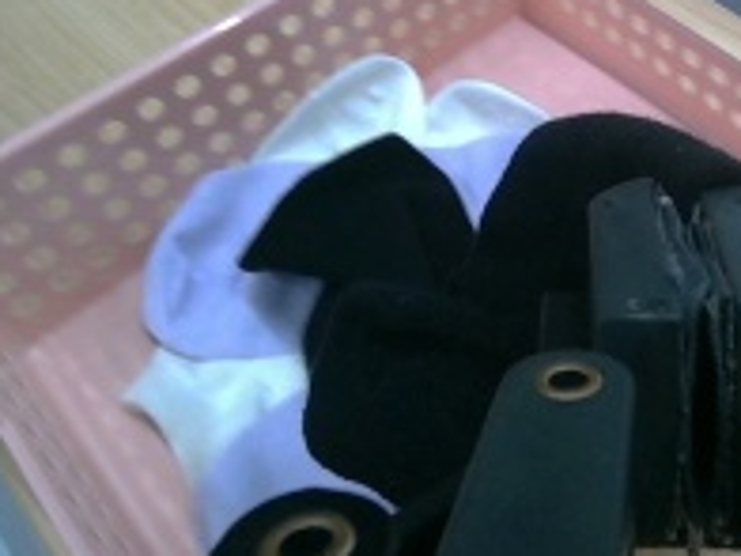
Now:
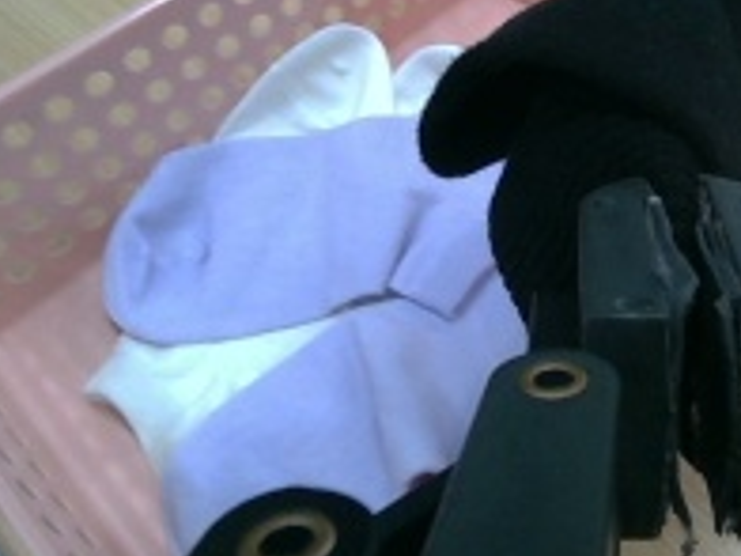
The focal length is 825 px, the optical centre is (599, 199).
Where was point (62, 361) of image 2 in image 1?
[100, 367]
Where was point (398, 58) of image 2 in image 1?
[432, 88]
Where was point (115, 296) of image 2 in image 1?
[153, 311]
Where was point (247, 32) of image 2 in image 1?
[290, 61]
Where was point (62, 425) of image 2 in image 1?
[99, 430]
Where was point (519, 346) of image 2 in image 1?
hidden
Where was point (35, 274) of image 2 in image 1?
[79, 282]
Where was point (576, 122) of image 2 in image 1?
moved
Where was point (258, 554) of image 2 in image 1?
on the gripper
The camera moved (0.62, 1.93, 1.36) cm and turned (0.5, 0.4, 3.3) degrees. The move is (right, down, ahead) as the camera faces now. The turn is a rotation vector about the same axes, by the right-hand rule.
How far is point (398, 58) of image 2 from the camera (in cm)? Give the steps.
In image 1: (432, 88)
Lens distortion: small
With the camera's turn undone = (432, 88) rotated by (-0.5, -0.4, -3.3) degrees = (420, 105)
Parallax in y = 105 - 58 = 47 px
Pixels from centre = 105 - 199 = -94 px
Depth = (focal length × move down - pixels from centre × move ahead) / parallax = (825 × 1.93 - (-94) × 1.36) / 47 = (1592.25 - (-127.84)) / 47 = 1720.09 / 47 = 36.6 cm
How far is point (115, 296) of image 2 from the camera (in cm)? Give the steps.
In image 1: (153, 311)
Lens distortion: small
With the camera's turn undone = (153, 311) rotated by (-0.5, -0.4, -3.3) degrees = (152, 345)
Parallax in y = 345 - 296 = 49 px
Pixels from centre = 345 - 199 = 146 px
Depth = (focal length × move down - pixels from centre × move ahead) / parallax = (825 × 1.93 - 146 × 1.36) / 49 = (1592.25 - 198.56) / 49 = 1393.69 / 49 = 28.4 cm
